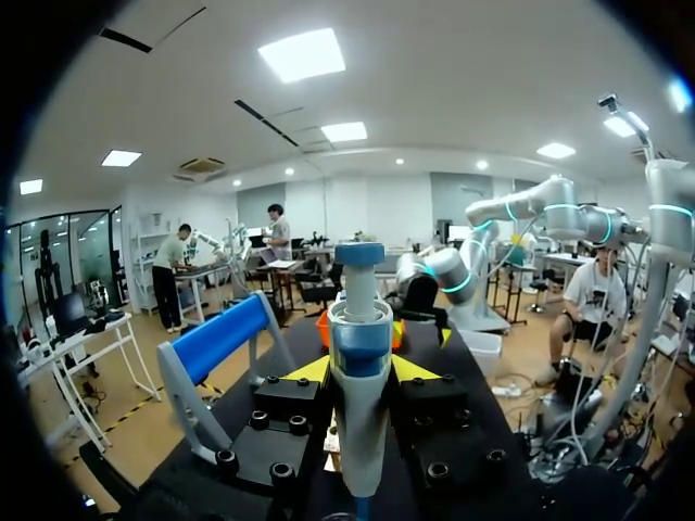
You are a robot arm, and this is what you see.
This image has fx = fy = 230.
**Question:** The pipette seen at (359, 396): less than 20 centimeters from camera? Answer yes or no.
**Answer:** Yes.

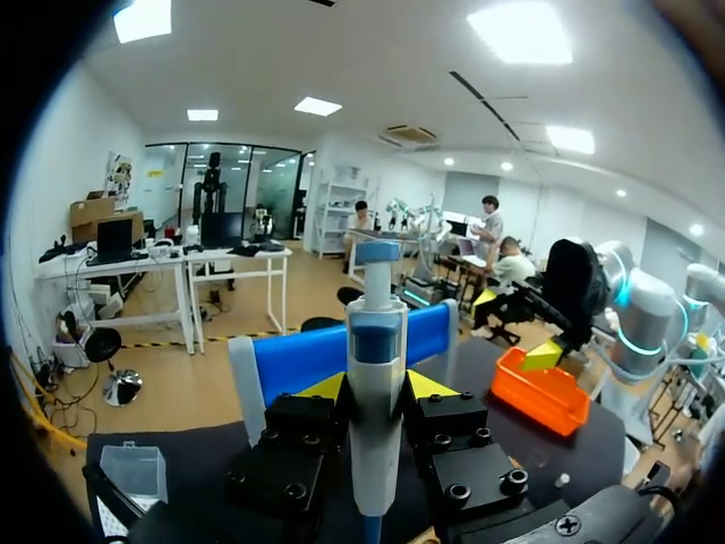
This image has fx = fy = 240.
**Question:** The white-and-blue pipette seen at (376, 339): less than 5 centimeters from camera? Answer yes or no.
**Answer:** No.

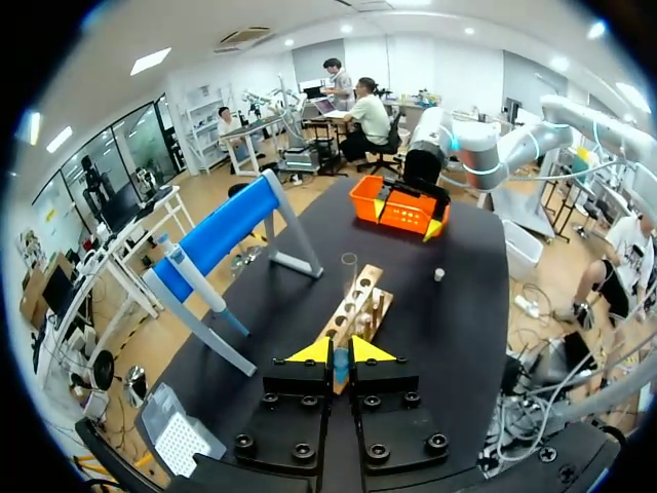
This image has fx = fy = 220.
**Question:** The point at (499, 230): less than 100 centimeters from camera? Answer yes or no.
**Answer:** Yes.

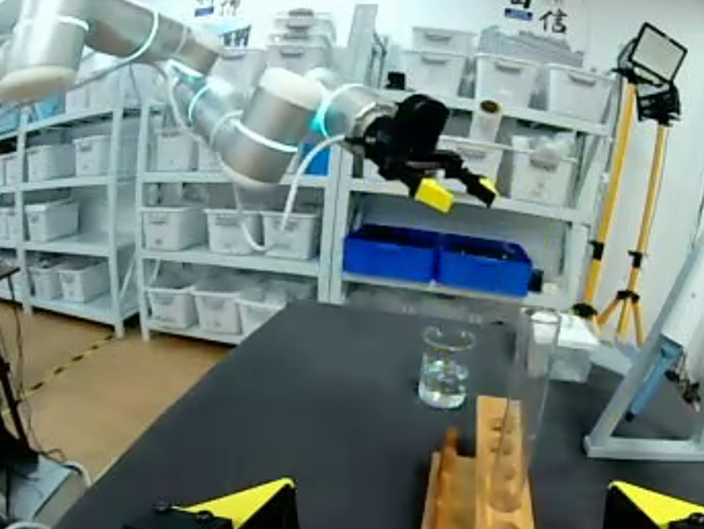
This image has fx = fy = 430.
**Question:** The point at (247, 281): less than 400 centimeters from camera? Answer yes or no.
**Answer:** Yes.

